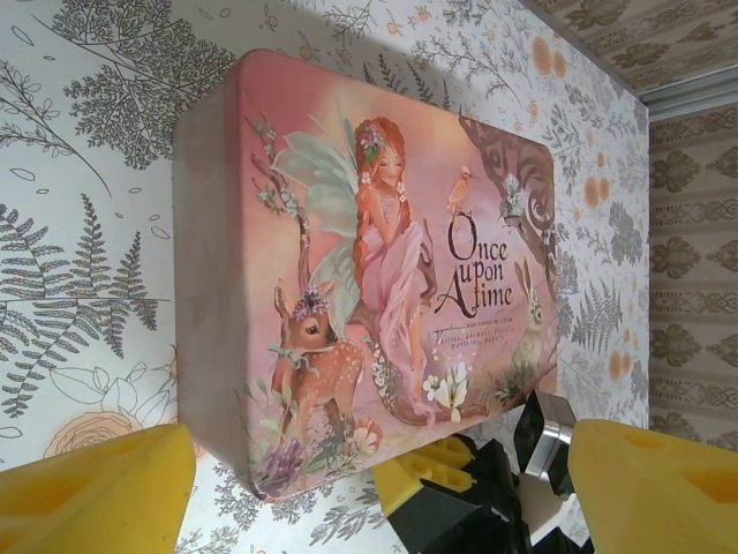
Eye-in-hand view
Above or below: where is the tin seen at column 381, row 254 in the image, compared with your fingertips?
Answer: above
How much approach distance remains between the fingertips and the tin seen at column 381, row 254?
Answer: 126 mm
